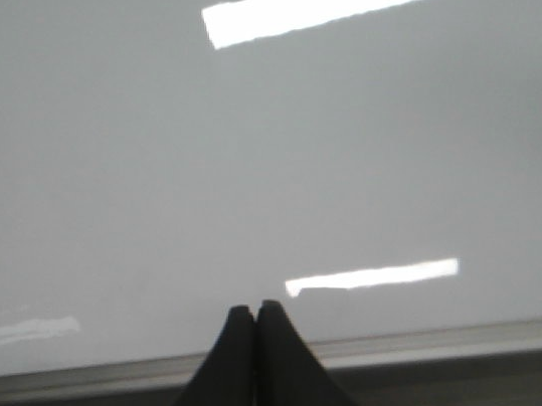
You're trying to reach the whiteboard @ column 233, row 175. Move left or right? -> Relative to the end effector, the whiteboard @ column 233, row 175 falls on the left.
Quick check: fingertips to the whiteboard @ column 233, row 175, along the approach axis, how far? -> Only counting the approach direction, the whiteboard @ column 233, row 175 is forward of the fingertip plane by 219 millimeters.
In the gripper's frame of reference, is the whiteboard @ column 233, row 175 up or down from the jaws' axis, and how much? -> In gripper coordinates, the vertical correction needed to align with the whiteboard @ column 233, row 175 is 27 millimeters down.
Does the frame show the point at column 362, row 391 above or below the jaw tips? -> The point at column 362, row 391 appears below the jaw tips in the frame.
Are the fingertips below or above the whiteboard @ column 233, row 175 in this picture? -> In the picture, the fingertips are below the whiteboard @ column 233, row 175.
